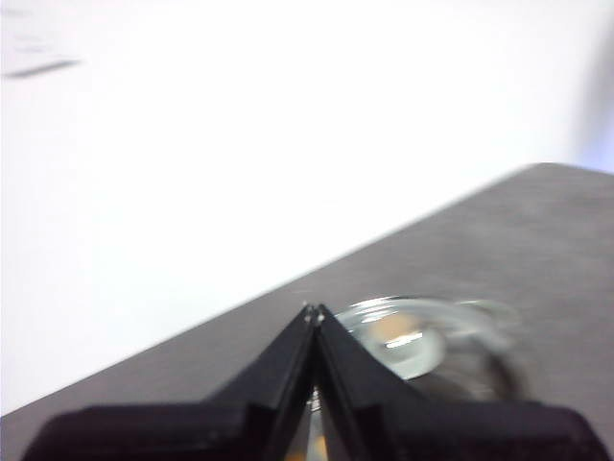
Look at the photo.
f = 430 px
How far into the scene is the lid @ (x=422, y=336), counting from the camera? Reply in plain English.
0.394 m.
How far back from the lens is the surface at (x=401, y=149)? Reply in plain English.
It's roughly 0.896 m from the lens.
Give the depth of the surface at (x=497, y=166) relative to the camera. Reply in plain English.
Looks like 1.061 m.
